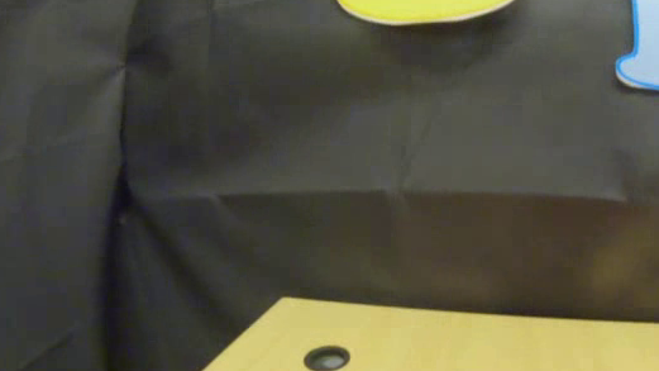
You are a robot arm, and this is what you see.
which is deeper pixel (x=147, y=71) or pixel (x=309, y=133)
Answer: pixel (x=147, y=71)
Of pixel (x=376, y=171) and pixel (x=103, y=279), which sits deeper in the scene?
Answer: pixel (x=103, y=279)
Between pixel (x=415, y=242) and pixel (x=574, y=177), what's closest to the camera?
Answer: pixel (x=574, y=177)
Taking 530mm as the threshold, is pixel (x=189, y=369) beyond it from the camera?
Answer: yes
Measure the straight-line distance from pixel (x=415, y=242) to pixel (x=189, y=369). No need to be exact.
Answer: 633mm
